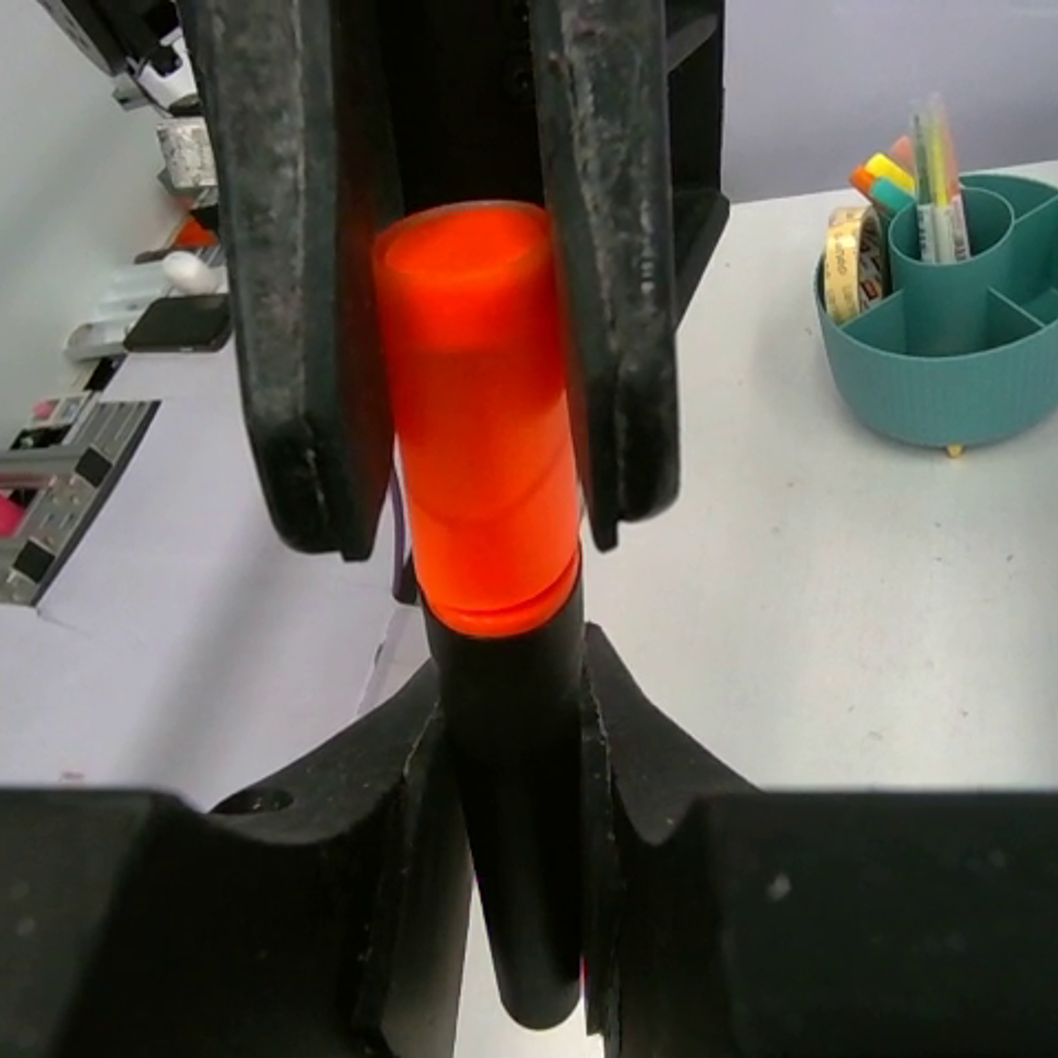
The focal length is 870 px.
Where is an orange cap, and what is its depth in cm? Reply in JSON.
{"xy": [466, 274], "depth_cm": 6.5}
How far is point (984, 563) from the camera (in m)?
0.477
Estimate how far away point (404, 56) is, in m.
0.073
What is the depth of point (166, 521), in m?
0.771
